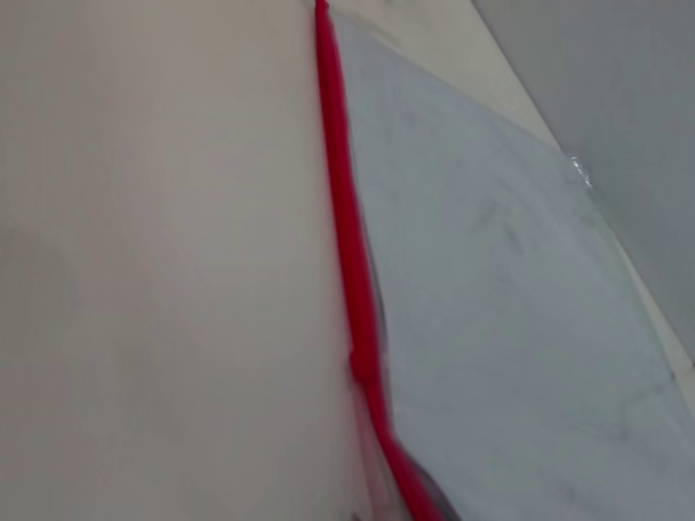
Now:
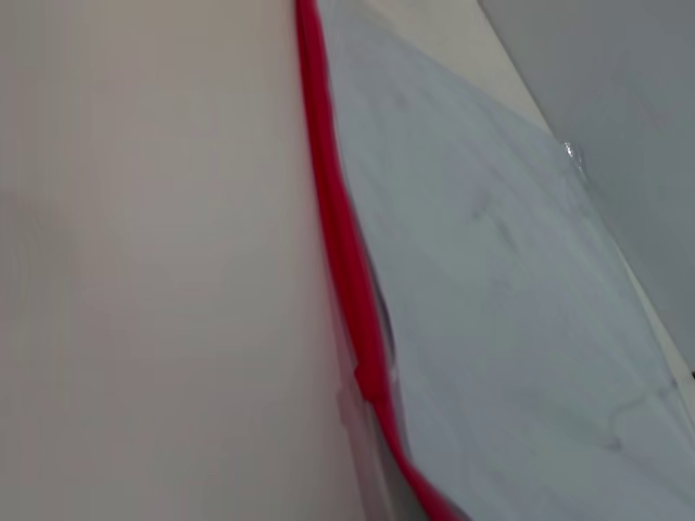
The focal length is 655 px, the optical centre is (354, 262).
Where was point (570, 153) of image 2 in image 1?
[577, 166]
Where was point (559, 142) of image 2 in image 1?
[567, 156]
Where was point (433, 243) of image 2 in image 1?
[447, 251]
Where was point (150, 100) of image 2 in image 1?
[194, 130]
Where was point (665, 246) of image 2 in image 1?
[668, 252]
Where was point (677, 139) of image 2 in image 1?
[677, 150]
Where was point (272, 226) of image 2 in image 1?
[302, 238]
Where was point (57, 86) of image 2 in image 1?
[117, 120]
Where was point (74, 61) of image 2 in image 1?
[130, 98]
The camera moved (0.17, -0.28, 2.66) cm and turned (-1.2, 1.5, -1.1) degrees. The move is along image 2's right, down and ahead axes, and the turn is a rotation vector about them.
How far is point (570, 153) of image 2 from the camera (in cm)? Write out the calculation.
Same point in image 1: (577, 166)
Lens distortion: small
Corrected for the turn = (577, 166) rotated by (1.2, -1.5, 1.1) degrees = (561, 157)
Shift in x = 561 - 570 = -9 px, too small to triangulate
Estimated depth ~ 45.0 cm
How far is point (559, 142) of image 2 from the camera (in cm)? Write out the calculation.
Same point in image 1: (567, 156)
Lens distortion: small
Corrected for the turn = (567, 156) rotated by (1.2, -1.5, 1.1) degrees = (551, 147)
Shift in x = 551 - 559 = -8 px, too small to triangulate
Estimated depth ~ 45.3 cm
